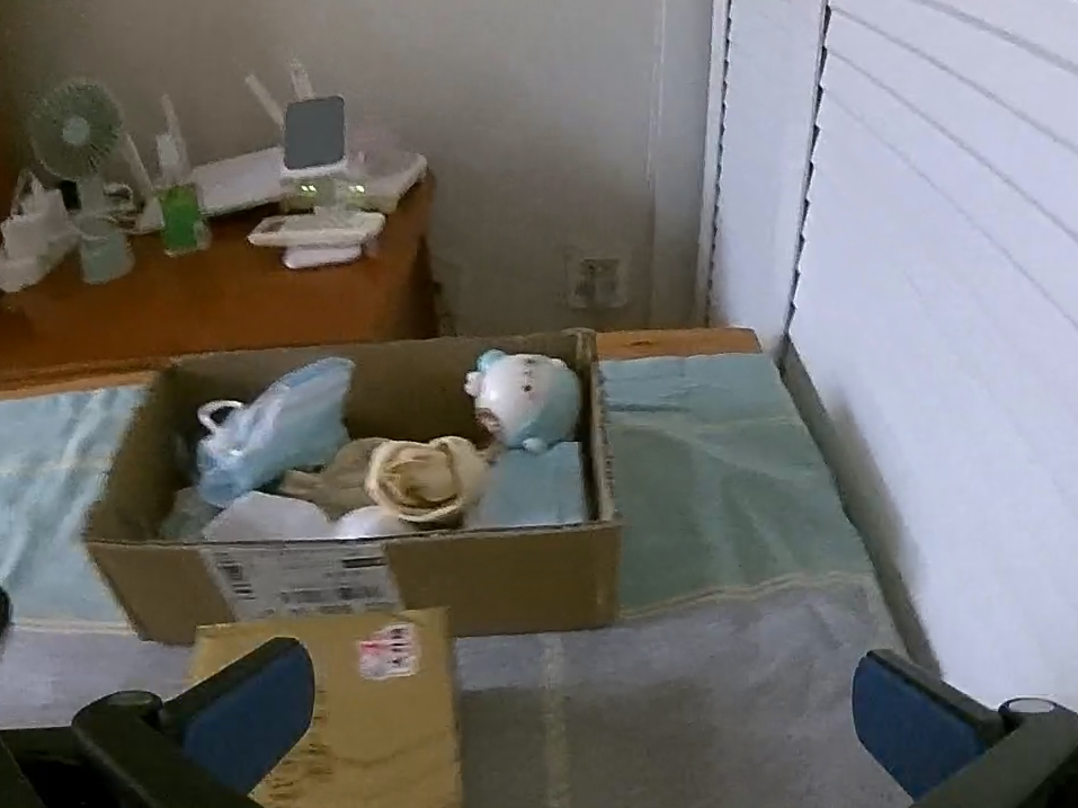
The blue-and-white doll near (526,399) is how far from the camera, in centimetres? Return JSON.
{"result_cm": 38}
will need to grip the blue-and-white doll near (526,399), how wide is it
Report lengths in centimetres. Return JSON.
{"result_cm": 5}
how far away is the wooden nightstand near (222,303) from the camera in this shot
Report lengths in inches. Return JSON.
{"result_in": 28}
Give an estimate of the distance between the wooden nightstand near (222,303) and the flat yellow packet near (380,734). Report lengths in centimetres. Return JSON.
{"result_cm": 58}
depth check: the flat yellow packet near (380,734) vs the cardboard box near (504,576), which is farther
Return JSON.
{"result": "cardboard box"}
